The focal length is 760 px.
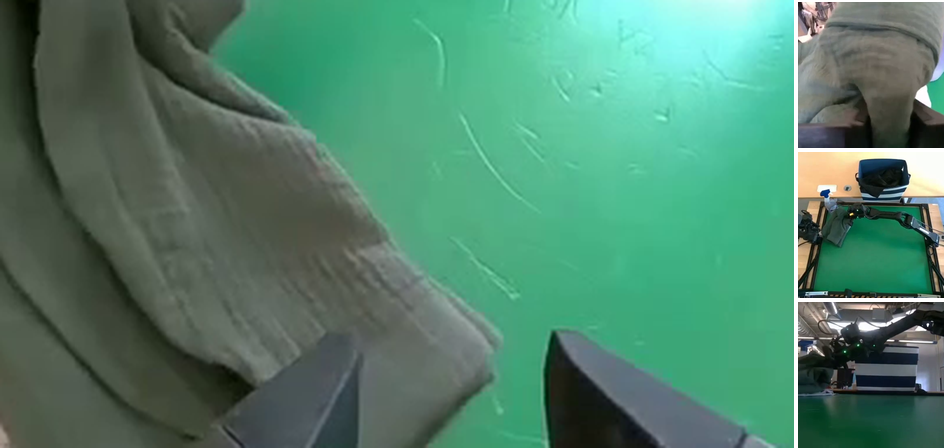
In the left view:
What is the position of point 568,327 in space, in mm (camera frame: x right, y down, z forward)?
(88, 54, 399)

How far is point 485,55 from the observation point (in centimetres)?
45.4

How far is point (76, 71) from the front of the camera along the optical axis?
0.823 feet

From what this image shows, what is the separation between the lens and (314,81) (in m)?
0.417

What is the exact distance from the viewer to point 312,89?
1.361 feet

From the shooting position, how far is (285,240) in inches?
11.72

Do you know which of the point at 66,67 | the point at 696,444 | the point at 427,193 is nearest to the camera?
the point at 696,444

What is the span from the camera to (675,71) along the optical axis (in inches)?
19.10

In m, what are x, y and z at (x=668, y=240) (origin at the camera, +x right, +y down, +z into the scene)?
(0.153, 0.009, 0.435)

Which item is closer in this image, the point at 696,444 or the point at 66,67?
the point at 696,444

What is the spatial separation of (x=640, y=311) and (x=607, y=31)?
18.2 centimetres

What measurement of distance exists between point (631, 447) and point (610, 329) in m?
0.343

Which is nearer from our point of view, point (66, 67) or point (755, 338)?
point (66, 67)

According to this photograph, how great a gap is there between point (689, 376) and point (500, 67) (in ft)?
0.663

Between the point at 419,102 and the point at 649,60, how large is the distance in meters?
0.159

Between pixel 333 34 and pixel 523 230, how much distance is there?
0.505ft

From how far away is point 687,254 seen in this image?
434 millimetres

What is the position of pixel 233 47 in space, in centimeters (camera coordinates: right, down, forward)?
(-9.0, -9.6, 41.2)

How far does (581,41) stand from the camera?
1.560 ft

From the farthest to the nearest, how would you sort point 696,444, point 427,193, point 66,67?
point 427,193 → point 66,67 → point 696,444

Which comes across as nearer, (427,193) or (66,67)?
(66,67)

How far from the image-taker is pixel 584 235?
42.2 cm
